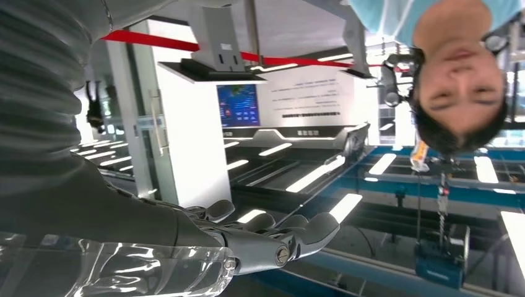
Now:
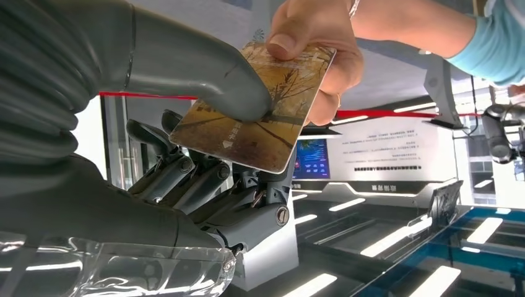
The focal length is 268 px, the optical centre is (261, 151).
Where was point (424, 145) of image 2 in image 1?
[343, 93]
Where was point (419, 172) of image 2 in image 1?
[338, 118]
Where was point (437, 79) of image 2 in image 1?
[353, 31]
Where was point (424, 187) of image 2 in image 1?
[341, 130]
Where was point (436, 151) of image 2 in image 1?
[351, 99]
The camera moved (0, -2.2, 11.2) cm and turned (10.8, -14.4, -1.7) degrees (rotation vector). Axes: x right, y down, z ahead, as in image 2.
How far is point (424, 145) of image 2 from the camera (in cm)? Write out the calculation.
Same point in image 1: (343, 93)
Lens distortion: small
Corrected for the turn = (343, 93) rotated by (-10.8, 14.4, 1.7) degrees = (423, 145)
Disparity in x = 423 − 424 = -1 px, too small to triangulate
Estimated depth ≈ 552.1 cm
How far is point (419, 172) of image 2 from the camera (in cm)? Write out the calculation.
Same point in image 1: (338, 118)
Lens distortion: small
Corrected for the turn = (338, 118) rotated by (-10.8, 14.4, 1.7) degrees = (418, 172)
Disparity in x = 418 − 419 = -1 px, too small to triangulate
Estimated depth ≈ 564.5 cm
